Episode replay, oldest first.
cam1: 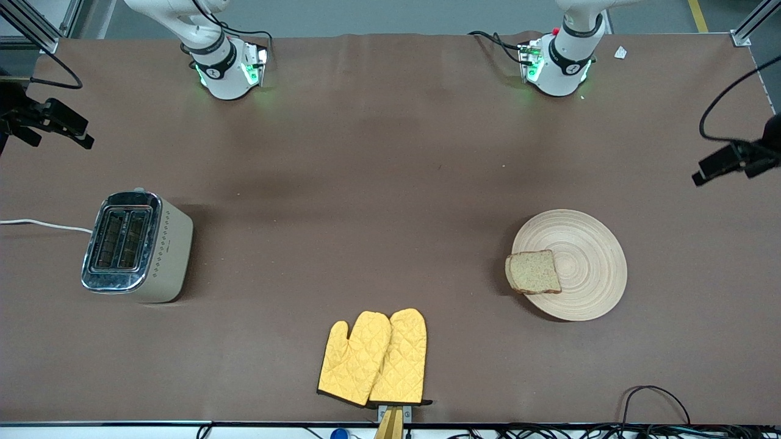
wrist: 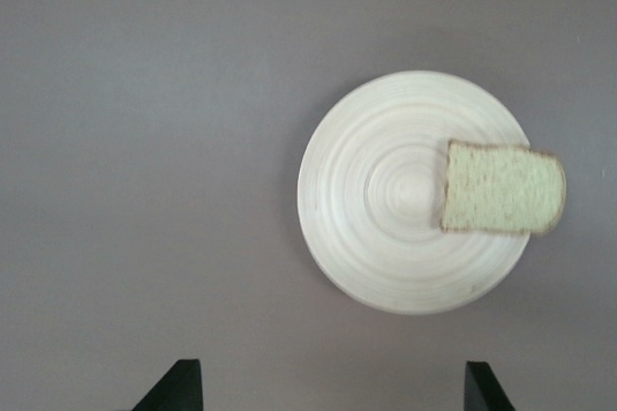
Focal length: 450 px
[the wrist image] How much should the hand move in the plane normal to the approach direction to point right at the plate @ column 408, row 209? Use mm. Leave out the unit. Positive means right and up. (72, 37)
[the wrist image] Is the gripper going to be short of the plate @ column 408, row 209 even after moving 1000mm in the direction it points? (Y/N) N
